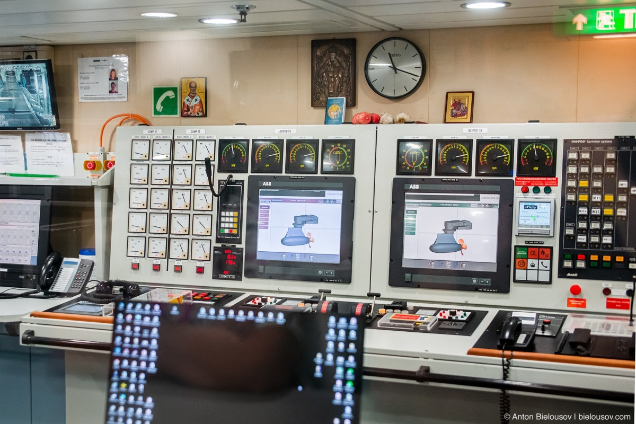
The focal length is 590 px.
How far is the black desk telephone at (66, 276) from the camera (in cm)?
274.8
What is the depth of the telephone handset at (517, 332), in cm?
204.7
